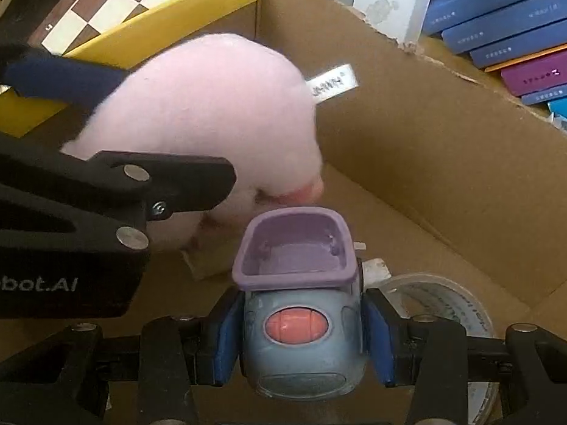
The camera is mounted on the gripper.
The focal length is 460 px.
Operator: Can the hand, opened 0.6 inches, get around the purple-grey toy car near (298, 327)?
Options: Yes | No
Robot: No
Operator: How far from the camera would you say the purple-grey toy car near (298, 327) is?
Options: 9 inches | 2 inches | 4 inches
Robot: 4 inches
